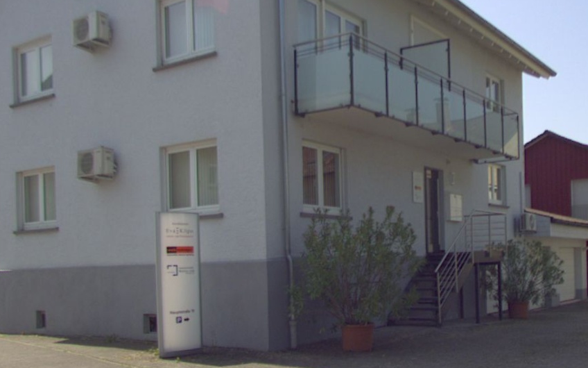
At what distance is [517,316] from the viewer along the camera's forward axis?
17.6 metres

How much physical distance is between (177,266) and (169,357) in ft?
4.72

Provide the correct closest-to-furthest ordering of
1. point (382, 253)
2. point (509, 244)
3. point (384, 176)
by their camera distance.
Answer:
1. point (382, 253)
2. point (384, 176)
3. point (509, 244)

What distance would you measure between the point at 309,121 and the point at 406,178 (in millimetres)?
3715

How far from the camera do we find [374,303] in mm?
12013

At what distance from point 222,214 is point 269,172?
1159 mm

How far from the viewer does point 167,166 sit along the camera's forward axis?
1330 cm

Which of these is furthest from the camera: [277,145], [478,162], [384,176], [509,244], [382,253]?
[509,244]

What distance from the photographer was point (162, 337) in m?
12.8

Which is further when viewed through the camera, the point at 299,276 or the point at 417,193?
the point at 417,193

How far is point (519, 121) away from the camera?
22.1m

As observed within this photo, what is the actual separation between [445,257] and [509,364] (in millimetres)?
7206

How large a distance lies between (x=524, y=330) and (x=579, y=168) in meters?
17.5

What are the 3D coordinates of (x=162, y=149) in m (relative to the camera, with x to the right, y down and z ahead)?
(-2.40, -0.60, 13.22)

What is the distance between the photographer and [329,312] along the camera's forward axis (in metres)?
11.9

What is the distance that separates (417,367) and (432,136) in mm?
5963

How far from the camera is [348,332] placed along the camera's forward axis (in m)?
10.8

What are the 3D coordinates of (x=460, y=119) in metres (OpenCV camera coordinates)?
(3.69, -1.39, 15.24)

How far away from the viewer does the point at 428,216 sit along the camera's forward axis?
55.4ft

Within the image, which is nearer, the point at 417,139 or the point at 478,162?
the point at 417,139

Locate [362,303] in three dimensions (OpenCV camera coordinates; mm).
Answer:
(1239, 2067, 12162)

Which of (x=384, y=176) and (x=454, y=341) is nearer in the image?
(x=454, y=341)

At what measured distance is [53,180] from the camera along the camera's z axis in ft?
52.4
